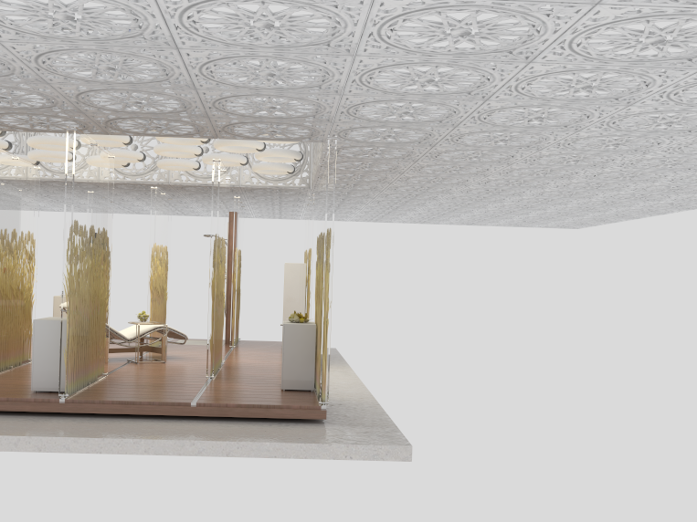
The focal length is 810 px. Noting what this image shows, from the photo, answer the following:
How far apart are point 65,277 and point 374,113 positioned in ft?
10.9

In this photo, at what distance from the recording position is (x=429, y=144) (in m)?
9.36

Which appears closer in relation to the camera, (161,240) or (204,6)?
(204,6)

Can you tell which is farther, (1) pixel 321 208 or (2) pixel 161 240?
(2) pixel 161 240

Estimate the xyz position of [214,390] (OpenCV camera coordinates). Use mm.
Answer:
(-1437, 1383, 8568)

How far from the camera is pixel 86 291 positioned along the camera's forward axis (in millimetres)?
8225

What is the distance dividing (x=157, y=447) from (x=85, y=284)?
2.29 meters

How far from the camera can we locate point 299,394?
8477mm

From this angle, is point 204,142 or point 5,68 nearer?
point 5,68

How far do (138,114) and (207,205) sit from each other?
10.1 meters

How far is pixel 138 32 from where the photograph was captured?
5256 millimetres

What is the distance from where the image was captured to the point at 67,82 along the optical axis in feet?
21.9

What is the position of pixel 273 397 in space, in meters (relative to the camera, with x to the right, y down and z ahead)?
(-0.77, 1.39, 8.21)

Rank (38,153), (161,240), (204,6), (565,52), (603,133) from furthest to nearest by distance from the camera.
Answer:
(161,240), (38,153), (603,133), (565,52), (204,6)

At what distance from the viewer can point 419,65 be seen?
5.97 meters

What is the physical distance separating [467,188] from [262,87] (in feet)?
23.8

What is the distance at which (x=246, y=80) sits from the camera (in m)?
6.53

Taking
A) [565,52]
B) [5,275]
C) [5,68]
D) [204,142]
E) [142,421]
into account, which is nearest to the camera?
[565,52]

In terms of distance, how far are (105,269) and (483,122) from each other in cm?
447

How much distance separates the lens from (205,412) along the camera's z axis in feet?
25.0

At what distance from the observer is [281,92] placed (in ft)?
22.6

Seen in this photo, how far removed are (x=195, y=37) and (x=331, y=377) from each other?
6.92m

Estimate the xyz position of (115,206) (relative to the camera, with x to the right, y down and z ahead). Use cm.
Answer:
(-549, -128, 1886)
